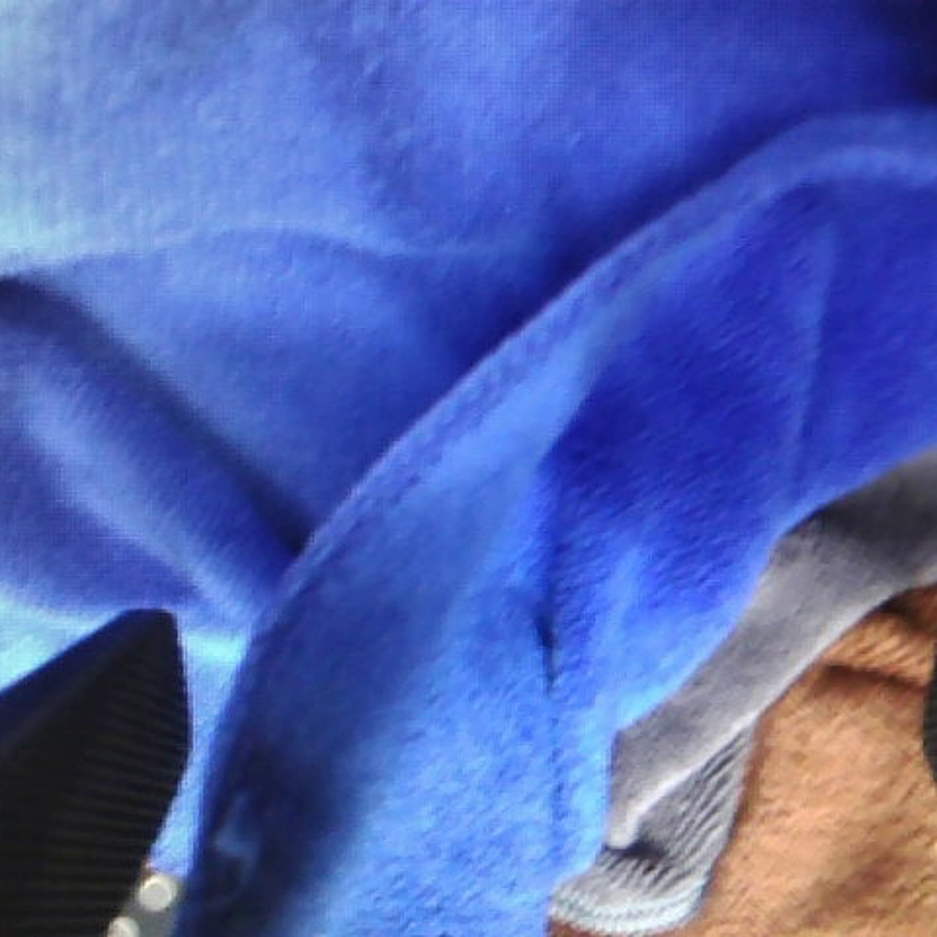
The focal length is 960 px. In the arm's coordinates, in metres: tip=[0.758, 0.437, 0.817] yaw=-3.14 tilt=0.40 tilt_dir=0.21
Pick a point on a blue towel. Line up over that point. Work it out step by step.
Blue towel: at (418, 346)
Where the gripper would land: (575, 653)
Gap right in the image ≈ -0.026 m
Gap up in the image ≈ 0.036 m
Image right, in the arm's axes = (cos(yaw), sin(yaw)) = (cos(-3.14), sin(-3.14)) = (-1.000, -0.002)
Image up, in the arm's axes = (-sin(yaw), cos(yaw)) = (0.002, -1.000)
Move = gap right * image right + gap up * image up = -0.026 * (-1.000, -0.002) + 0.036 * (0.002, -1.000) = (0.026, -0.036) m
New position = tip + move = (0.758, 0.437) + (0.026, -0.036) = (0.784, 0.401) m
Length of the move = sqrt(0.026^2 + (-0.036)^2) = 0.044 m
Lined up already (within 0.02 m)? 0.044 >= 0.02, so no
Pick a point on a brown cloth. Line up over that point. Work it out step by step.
Brown cloth: at (848, 848)
Where the gripper would land: (575, 653)
Gap right in the image ≈ 0.037 m
Gap up in the image ≈ -0.037 m
Image right, in the arm's axes = (cos(yaw), sin(yaw)) = (cos(-3.14), sin(-3.14)) = (-1.000, -0.002)
Image up, in the arm's axes = (-sin(yaw), cos(yaw)) = (0.002, -1.000)
Move = gap right * image right + gap up * image up = 0.037 * (-1.000, -0.002) + (-0.037) * (0.002, -1.000) = (-0.037, 0.037) m
New position = tip + move = (0.758, 0.437) + (-0.037, 0.037) = (0.721, 0.474) m
Length of the move = sqrt((-0.037)^2 + 0.037^2) = 0.052 m
Lined up already (within 0.02 m)? 0.052 >= 0.02, so no
